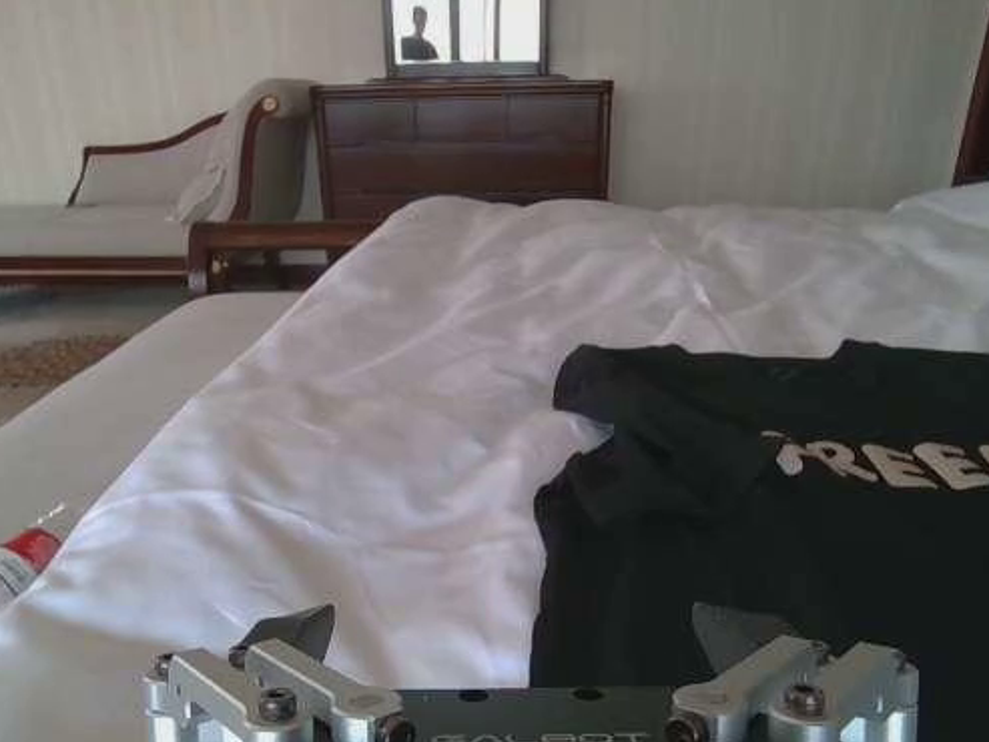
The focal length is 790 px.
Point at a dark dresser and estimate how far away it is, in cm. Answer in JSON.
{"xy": [498, 139], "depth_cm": 306.0}
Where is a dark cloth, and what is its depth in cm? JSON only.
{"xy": [418, 49], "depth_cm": 334.8}
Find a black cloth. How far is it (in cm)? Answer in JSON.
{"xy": [907, 500], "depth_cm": 49.4}
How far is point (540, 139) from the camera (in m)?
3.052
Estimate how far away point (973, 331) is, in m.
0.795
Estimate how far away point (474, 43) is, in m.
3.335
